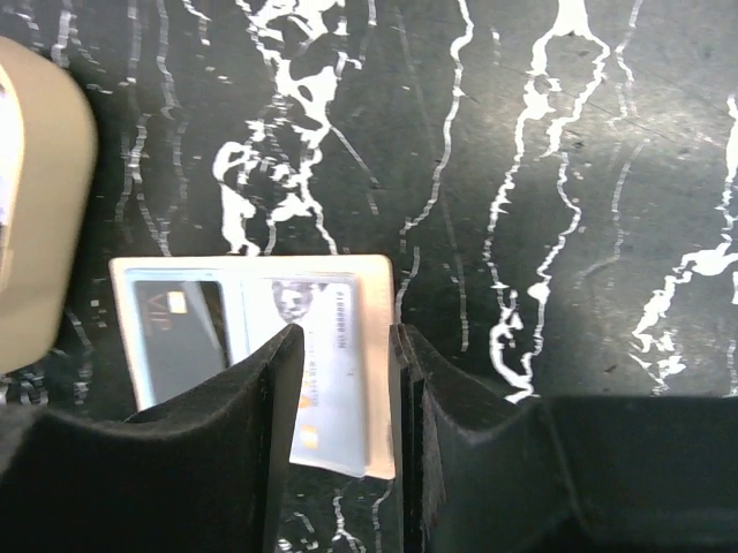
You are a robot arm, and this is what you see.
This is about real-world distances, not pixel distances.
Measured point to point, the spot at pixel x=321, y=201 and the spot at pixel x=201, y=472 are 15.8 cm apart.
The estimated depth of the spot at pixel x=253, y=348 from the camera is 21.5 cm.
The spot at pixel x=321, y=201 has a depth from the camera of 20.0 cm.
From where the picture was taken, the spot at pixel x=419, y=255 is about 18.9 cm away.
The straight-line distance between the spot at pixel x=401, y=290 and the spot at pixel x=419, y=255 is 1.7 cm.
The spot at pixel x=74, y=323 and the spot at pixel x=253, y=348 are 13.7 cm apart.
